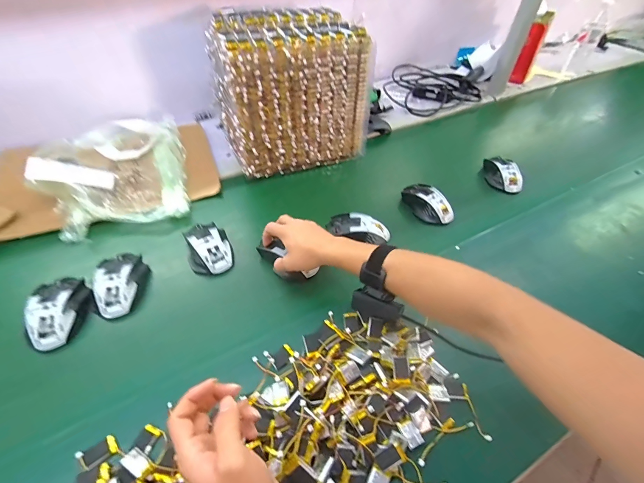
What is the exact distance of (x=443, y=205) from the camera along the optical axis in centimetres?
67.0

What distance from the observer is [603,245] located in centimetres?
63.9

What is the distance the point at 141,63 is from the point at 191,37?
0.146 metres

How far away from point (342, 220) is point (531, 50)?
3.462ft

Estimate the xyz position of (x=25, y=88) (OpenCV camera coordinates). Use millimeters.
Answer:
(-681, -350, 765)

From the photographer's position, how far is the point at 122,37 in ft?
2.628

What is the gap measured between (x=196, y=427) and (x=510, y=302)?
31.8 cm

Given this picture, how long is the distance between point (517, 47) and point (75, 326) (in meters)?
1.324

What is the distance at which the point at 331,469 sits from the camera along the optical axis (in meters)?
0.363

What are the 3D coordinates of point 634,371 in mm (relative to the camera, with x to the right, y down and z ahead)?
(234, 97, 249)

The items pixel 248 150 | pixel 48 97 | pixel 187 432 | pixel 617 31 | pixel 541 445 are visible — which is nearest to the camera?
pixel 187 432

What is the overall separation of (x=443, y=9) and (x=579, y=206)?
2.913 ft

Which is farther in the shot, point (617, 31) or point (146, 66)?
point (617, 31)

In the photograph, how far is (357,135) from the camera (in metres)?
0.796

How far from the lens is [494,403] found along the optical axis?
1.463ft

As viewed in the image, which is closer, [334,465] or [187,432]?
[187,432]

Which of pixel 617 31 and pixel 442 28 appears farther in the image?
pixel 617 31

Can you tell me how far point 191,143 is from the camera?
788mm

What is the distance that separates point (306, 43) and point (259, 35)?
94mm

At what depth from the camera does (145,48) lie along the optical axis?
831mm

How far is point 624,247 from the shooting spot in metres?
0.637

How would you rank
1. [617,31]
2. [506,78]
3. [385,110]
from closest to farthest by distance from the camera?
[385,110]
[506,78]
[617,31]

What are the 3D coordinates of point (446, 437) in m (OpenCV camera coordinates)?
(0.150, 0.237, 0.402)
